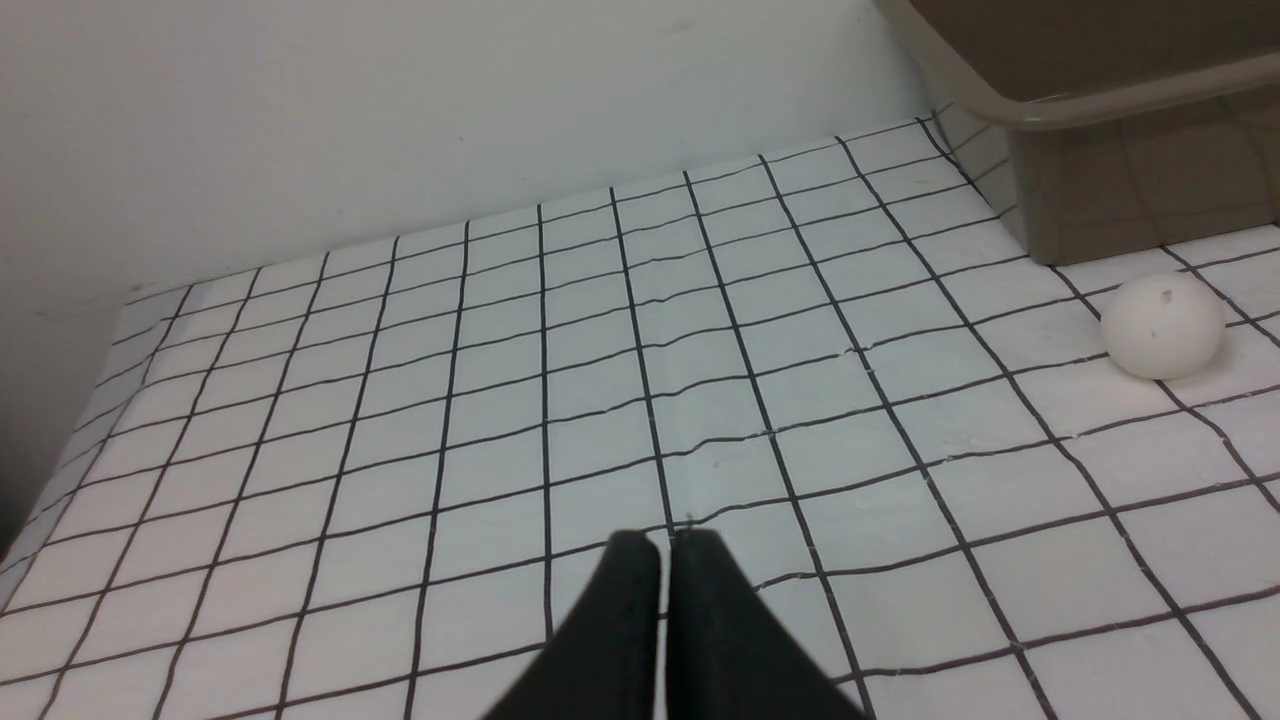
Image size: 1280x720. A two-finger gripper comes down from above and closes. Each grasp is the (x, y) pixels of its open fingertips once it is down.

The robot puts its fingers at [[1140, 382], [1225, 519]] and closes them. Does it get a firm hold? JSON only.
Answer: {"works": false, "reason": "finger_hits_object"}

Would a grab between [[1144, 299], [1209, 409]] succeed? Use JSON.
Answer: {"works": true}

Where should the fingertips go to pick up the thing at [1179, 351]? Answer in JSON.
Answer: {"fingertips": [[1069, 339], [1253, 359]]}

